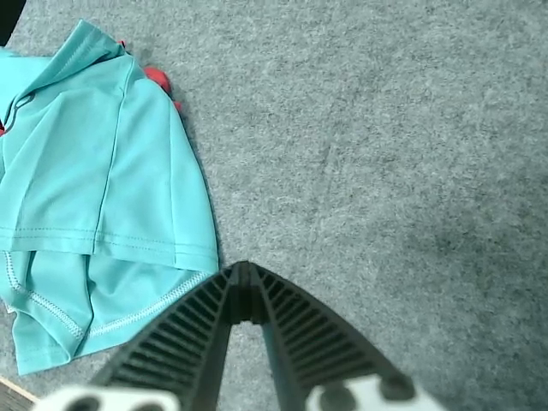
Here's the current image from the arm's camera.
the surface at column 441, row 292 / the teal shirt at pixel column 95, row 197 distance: 24.8 cm
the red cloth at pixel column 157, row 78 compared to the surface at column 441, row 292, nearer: The surface at column 441, row 292
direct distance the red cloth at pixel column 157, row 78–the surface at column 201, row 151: 7.7 cm
